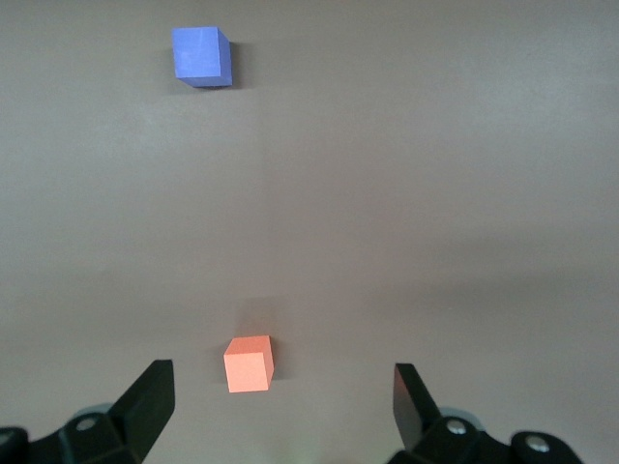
how far away is the blue block at x=203, y=65 from the camera in this shot
A rough figure will do. Don't use digits.
Answer:
Nineteen inches.
How big is the gap between the gripper tips and the orange block at x=248, y=357? A rough figure will do. Don't use digits.
Answer:
Sixteen inches.
Estimate how far the blue block at x=203, y=65 sits to the left or right of the gripper tips. A rough figure will do. Don't use digits.
Answer:
Five inches to the left.
Estimate the vertical offset, in the gripper's own frame, from the end-effector axis to the blue block at x=203, y=65. A rough figure will do. Don't use digits.
Answer:
Nine inches up.
